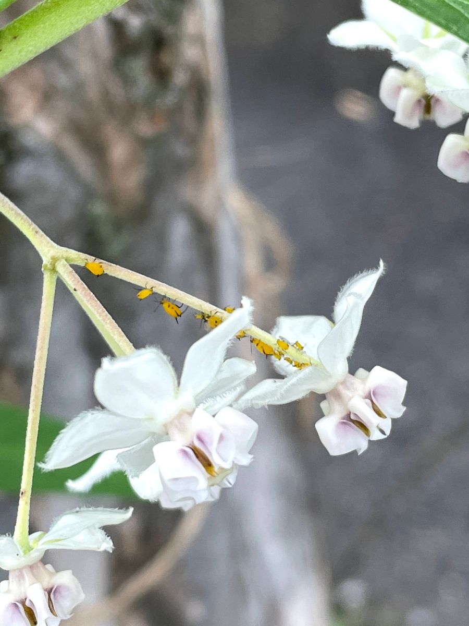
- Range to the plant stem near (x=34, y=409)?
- 91 mm or so.
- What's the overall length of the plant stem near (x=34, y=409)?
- That's around 23 mm.
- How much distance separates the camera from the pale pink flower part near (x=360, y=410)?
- The depth is 99 mm.
